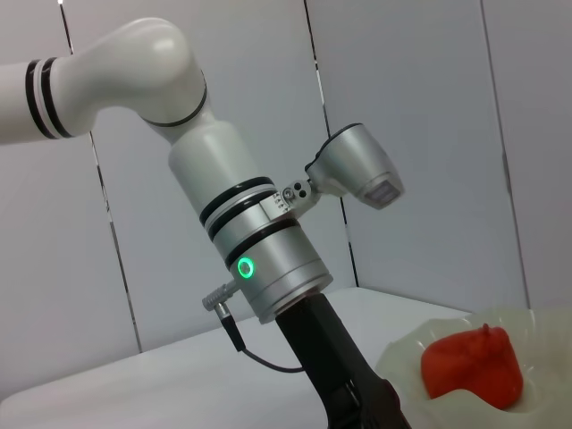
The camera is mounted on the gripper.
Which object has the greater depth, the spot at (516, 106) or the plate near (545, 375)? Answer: the spot at (516, 106)
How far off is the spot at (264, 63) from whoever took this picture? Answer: 37.3 inches
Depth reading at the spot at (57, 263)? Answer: 33.3 inches
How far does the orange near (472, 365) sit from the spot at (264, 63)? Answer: 25.7 inches
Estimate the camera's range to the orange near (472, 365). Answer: 18.4 inches
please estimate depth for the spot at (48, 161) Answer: 32.8 inches
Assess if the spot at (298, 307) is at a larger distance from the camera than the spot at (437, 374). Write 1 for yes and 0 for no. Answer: 0
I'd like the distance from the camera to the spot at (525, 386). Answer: 19.7 inches
